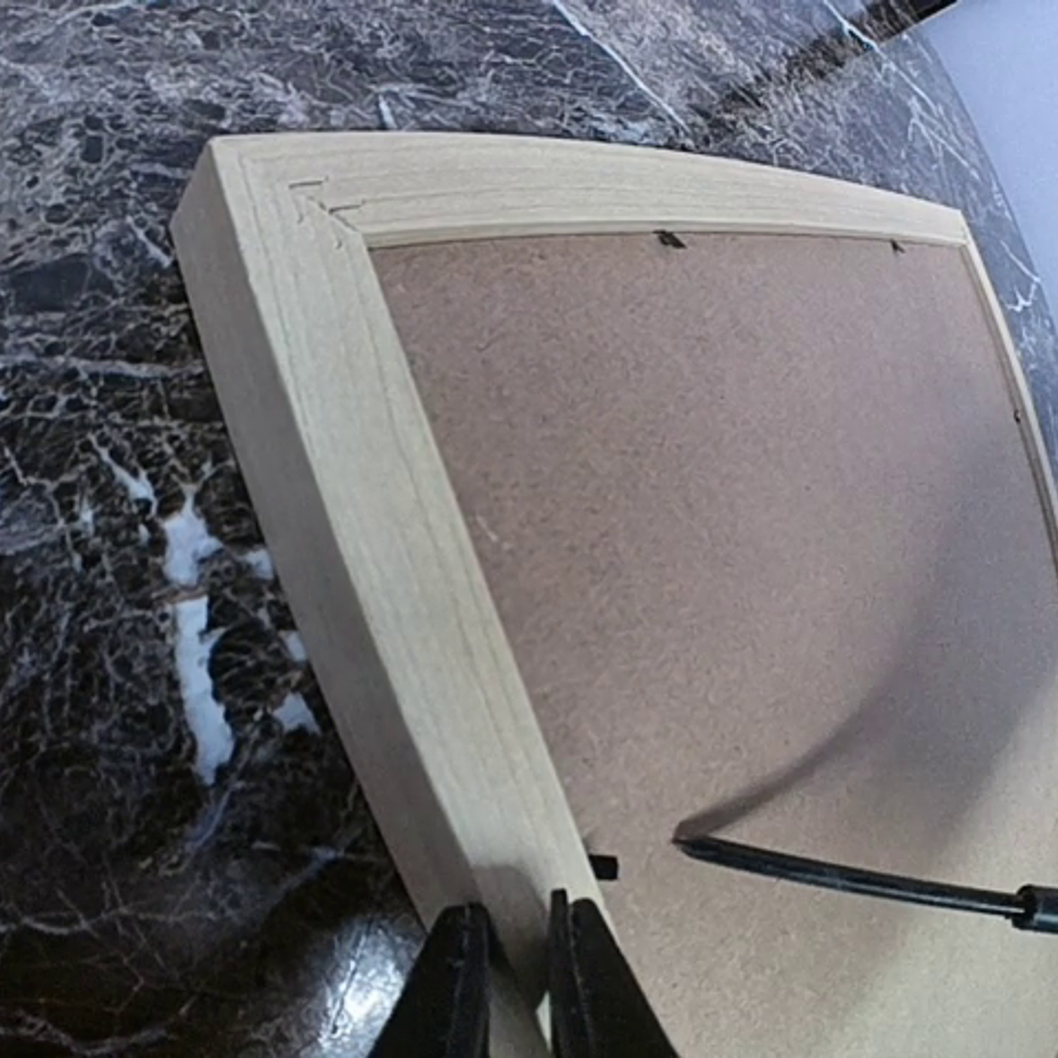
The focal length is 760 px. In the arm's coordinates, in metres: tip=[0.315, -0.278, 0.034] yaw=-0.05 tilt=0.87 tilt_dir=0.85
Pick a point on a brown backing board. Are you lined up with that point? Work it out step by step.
Brown backing board: at (737, 463)
Where the gripper would land if it went straight down: (518, 932)
Error right in the picture: about 0.060 m
Error up in the picture: about 0.078 m
Picture right, in the arm's axes = (cos(yaw), sin(yaw)) = (cos(-0.05), sin(-0.05)) = (0.999, -0.050)
Picture up, in the arm's axes = (-sin(yaw), cos(yaw)) = (0.050, 0.999)
Move = error right * picture right + error up * picture up = 0.060 * (0.999, -0.050) + 0.078 * (0.050, 0.999) = (0.064, 0.075) m
New position = tip + move = (0.315, -0.278) + (0.064, 0.075) = (0.379, -0.203) m
Distance to move = sqrt(0.064^2 + 0.075^2) = 0.099 m
Lined up (within 0.02 m)? 0.099 >= 0.02, so no
